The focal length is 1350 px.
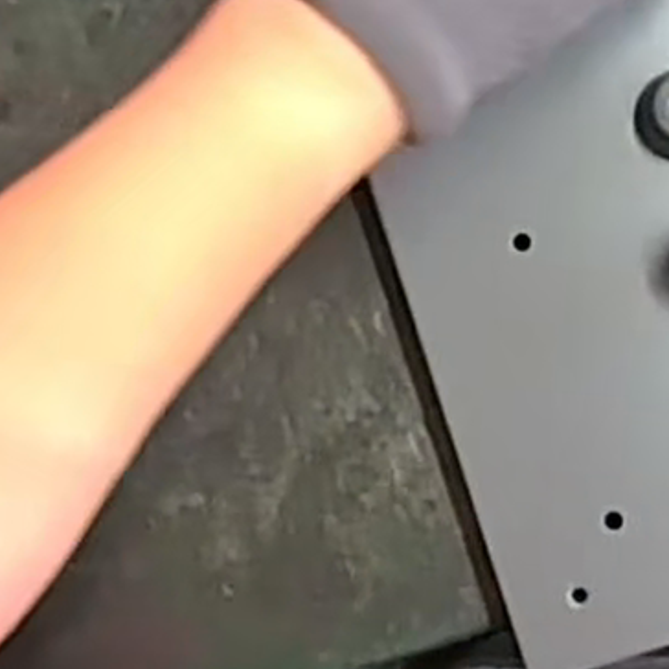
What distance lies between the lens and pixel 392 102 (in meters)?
0.30

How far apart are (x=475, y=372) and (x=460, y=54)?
9.9 cm

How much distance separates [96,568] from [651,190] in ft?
0.62

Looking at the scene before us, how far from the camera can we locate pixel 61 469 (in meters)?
0.31

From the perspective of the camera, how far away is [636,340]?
36.4cm

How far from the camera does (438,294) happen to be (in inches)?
14.65

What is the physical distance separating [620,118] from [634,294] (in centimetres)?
4.8

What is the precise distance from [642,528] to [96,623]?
15.6cm

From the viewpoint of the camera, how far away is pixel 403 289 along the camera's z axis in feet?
1.23

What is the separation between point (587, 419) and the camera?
0.36m

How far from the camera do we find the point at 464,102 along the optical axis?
12.32 inches

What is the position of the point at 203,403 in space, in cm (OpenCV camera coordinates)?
(-3.8, 2.0, 39.1)

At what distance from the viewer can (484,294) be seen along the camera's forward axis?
371 mm

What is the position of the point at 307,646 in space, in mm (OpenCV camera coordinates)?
(-7, 88, 382)

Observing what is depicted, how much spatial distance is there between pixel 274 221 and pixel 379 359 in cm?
8.6

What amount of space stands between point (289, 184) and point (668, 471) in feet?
0.44

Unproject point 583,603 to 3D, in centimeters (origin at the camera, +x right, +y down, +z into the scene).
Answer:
(6.8, 7.3, 36.1)

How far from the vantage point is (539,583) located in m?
0.36
